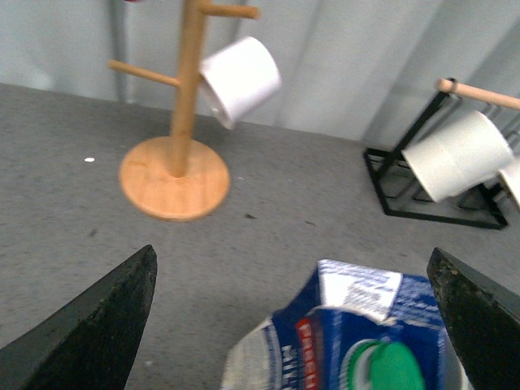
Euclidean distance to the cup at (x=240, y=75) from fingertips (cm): 24.7
